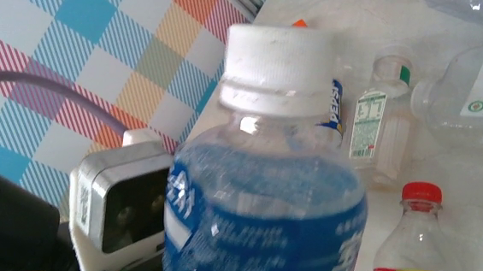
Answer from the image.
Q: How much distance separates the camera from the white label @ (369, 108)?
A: ~0.343 meters.
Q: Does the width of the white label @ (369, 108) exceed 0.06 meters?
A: No.
